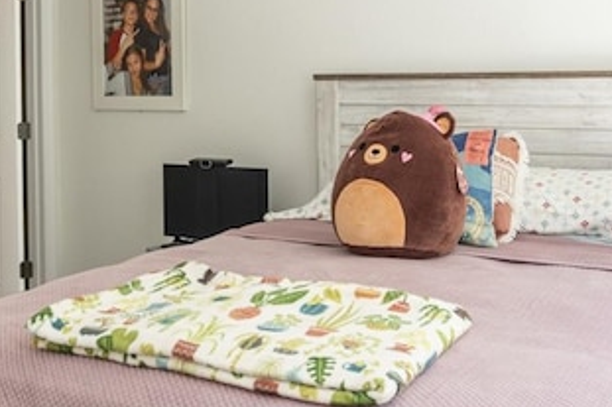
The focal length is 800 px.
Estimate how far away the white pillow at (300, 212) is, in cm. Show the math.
Edges: (264, 221), (332, 186)
Actual span ≈ 28.4 cm
Span in pixels = √((332 - 264)² + (221 - 186)²) = 76 px
Distance = focal length × actual span / span in pixels = 800 × 28.4 / 76 = 298.9 cm
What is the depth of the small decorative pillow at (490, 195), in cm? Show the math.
Edges: (486, 128), (496, 246)
Actual span ≈ 37.2 cm
Span in pixels = √((496 - 486)² + (246 - 128)²) = 118 px
Distance = focal length × actual span / span in pixels = 800 × 37.2 / 118 = 252.2 cm
